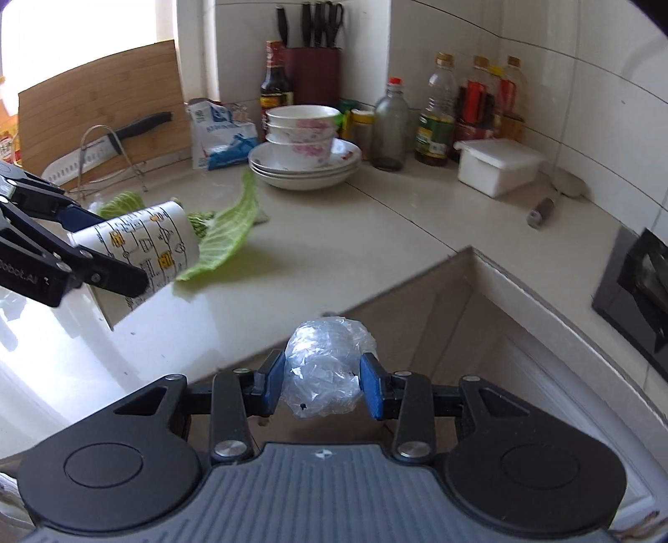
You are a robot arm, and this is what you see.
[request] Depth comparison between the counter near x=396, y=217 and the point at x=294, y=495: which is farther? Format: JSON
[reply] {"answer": "counter near x=396, y=217"}
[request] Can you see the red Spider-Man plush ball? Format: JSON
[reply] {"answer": false}
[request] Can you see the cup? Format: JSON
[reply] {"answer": true}
